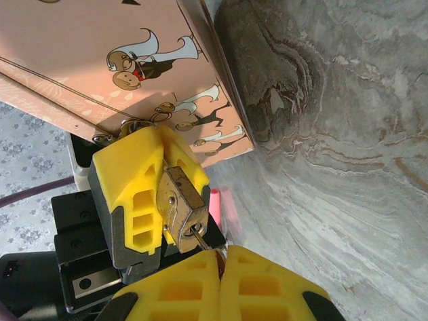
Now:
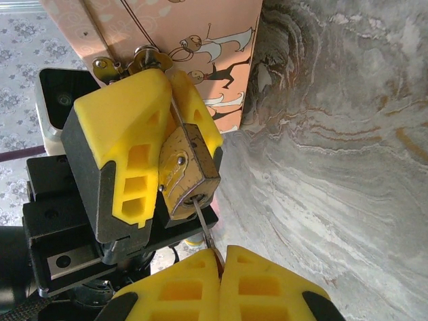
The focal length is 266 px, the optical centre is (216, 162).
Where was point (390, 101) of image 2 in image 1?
[388, 134]
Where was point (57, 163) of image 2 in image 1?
moved
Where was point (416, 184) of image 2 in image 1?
[415, 206]
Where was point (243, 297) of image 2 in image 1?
on the gripper
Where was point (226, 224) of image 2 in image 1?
[247, 232]
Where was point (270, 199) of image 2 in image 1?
[289, 211]
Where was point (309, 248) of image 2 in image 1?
[327, 257]
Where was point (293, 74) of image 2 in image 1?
[303, 102]
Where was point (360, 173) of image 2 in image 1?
[368, 193]
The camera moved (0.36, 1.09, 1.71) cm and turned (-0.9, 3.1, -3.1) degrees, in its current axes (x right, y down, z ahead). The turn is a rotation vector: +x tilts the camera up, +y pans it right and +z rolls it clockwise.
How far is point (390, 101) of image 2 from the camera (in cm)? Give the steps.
In image 1: (388, 134)
Lens distortion: small
Corrected for the turn = (388, 134) rotated by (0.9, -3.1, 3.1) degrees = (370, 139)
Disparity in y = 139 − 101 = 38 px
Pixels from centre = 139 − 162 = -23 px
Depth = (focal length × move down − pixels from centre × move ahead) ÷ disparity = (266 × 1.09 − (-23) × 1.71) ÷ 38 = (289.94 − (-39.33)) ÷ 38 = 329.27 ÷ 38 = 8.7 cm
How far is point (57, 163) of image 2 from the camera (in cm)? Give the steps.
In image 1: it moved, so can't triangulate
Depth by eye ≈ 14.4 cm
